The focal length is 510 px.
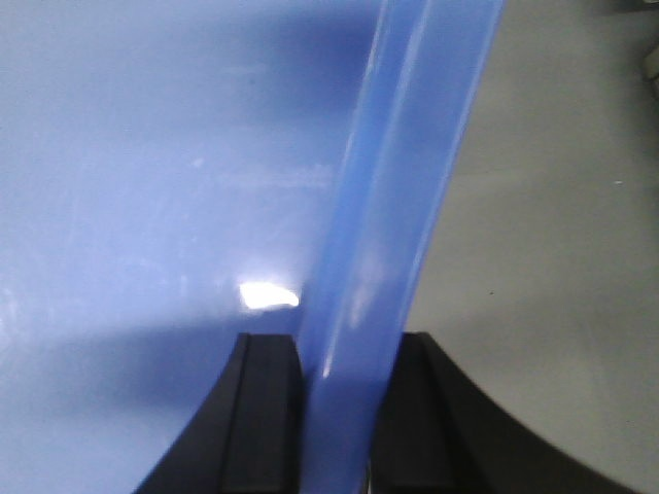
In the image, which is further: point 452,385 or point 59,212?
point 59,212

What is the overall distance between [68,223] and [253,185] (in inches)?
2.18

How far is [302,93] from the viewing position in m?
0.159

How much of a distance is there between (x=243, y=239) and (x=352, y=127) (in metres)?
0.048

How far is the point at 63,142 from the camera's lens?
0.504 feet

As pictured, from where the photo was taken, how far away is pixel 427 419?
82 millimetres

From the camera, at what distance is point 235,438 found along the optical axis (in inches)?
3.01

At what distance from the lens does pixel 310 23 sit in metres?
0.161

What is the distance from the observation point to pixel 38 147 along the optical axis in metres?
0.153

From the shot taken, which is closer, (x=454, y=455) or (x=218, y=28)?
(x=454, y=455)

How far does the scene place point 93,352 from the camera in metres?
0.151

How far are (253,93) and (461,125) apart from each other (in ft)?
0.252

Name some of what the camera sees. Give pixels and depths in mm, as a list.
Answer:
- glossy tray floor [144, 175]: 154 mm

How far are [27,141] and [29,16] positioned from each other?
38mm

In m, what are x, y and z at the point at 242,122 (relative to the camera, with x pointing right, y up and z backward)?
(-0.027, 0.033, -0.157)

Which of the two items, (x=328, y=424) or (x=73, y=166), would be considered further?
(x=73, y=166)

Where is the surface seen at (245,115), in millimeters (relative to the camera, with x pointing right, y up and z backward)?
(-26, 35, -157)

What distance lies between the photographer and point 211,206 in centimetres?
15.5
